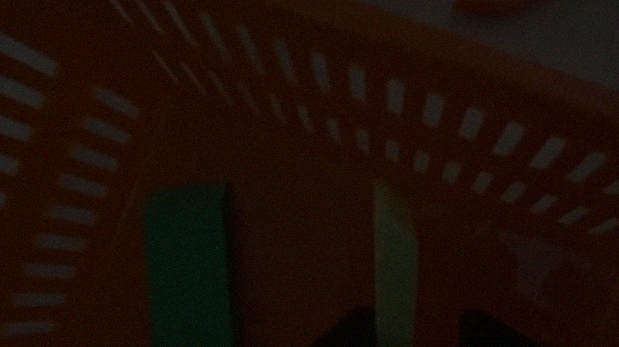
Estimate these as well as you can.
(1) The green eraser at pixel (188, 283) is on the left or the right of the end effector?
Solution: left
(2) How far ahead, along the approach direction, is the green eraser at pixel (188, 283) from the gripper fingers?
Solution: 1.7 centimetres
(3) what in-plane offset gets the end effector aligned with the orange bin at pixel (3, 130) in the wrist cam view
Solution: left 8.3 centimetres, up 4.2 centimetres
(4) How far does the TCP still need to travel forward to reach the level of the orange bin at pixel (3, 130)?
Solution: 0.5 centimetres
